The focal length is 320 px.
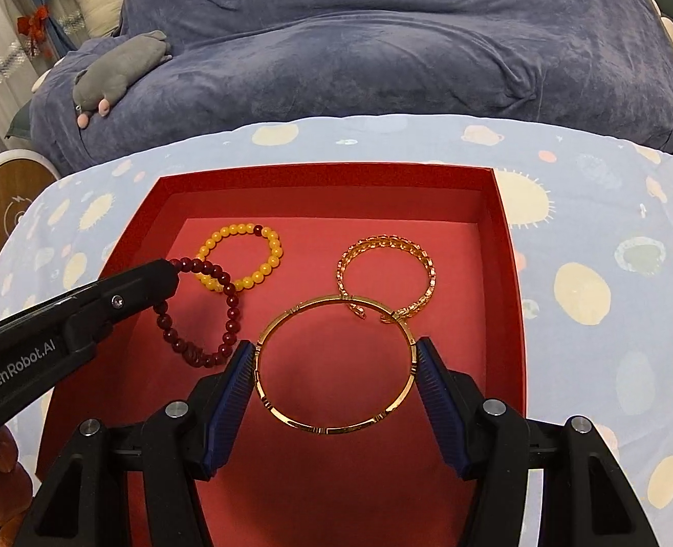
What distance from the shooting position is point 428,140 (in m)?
0.262

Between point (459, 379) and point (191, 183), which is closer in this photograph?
point (459, 379)

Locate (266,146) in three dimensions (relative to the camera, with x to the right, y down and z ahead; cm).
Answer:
(-7.0, -12.9, 29.8)

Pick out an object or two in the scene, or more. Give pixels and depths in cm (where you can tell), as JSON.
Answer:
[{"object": "yellow bead bracelet", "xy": [241, 257]}, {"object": "dark red bead bracelet", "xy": [226, 318]}, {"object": "gold bangle", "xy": [333, 363]}, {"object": "red tray", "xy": [507, 251], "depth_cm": 13.4}]

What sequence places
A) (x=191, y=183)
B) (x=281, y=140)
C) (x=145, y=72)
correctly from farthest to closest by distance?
(x=145, y=72)
(x=281, y=140)
(x=191, y=183)

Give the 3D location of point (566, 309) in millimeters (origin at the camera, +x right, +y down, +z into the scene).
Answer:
(140, 23, 156)

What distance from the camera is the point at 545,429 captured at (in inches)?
2.60

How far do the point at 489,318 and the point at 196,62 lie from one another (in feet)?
3.404

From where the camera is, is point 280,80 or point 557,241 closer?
point 557,241

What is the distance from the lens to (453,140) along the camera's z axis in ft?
0.843

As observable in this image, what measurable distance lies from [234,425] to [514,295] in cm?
11.8

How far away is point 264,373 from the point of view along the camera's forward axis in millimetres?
168

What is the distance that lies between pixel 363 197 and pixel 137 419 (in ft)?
0.686

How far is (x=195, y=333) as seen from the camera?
0.188m

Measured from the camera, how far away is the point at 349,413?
0.149 metres

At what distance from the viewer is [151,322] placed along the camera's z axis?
0.199 m

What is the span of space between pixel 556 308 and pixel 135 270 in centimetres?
22.2

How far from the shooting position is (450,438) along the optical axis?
7.3cm
